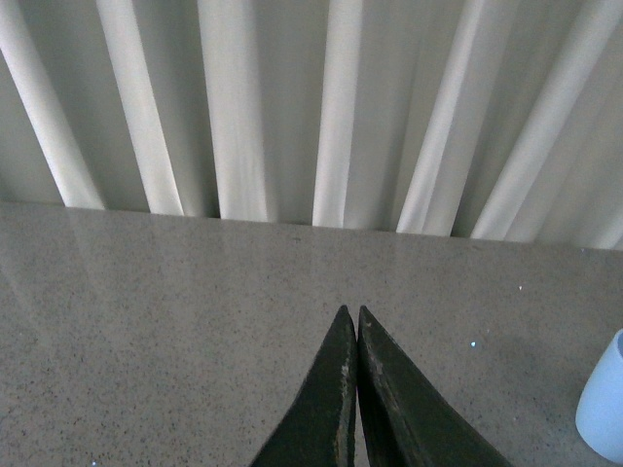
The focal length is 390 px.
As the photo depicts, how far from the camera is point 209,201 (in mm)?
654

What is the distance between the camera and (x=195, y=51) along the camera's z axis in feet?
1.690

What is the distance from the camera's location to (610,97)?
0.481m

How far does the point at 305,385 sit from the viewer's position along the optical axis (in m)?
0.070

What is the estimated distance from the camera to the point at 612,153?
1.740 feet

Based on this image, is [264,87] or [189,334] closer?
[189,334]

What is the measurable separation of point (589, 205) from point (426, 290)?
0.307 meters

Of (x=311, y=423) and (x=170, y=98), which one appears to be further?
(x=170, y=98)

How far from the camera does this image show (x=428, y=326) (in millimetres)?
453

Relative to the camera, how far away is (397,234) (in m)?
0.620

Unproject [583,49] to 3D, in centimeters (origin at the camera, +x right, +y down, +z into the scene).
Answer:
(30.0, -20.9, 42.3)

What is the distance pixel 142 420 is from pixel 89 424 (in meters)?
0.046

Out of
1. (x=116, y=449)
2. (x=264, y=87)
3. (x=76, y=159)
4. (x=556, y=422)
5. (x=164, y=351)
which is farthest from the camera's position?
(x=76, y=159)

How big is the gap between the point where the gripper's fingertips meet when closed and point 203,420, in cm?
30.2

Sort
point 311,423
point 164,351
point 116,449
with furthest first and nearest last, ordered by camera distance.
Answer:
point 164,351
point 116,449
point 311,423

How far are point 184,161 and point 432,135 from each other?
360 mm

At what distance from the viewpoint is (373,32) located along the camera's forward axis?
456 mm

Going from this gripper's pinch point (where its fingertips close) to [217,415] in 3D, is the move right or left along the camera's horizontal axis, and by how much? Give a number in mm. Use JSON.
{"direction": "left", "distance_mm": 94}

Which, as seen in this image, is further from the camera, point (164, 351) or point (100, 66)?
point (100, 66)

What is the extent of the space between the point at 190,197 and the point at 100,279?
18.8 centimetres

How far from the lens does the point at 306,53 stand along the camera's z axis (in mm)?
505

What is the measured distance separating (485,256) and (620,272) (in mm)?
188

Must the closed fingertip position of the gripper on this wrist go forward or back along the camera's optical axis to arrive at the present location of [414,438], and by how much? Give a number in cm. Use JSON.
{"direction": "back", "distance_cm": 4.2}

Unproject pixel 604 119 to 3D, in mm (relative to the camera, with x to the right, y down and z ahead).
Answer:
(384, -157, 502)

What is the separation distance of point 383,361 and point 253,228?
0.562 meters

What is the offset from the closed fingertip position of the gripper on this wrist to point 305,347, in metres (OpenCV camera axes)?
(-0.015, 0.097, 0.321)

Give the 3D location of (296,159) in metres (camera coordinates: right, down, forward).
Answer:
(-0.022, -0.123, 0.599)
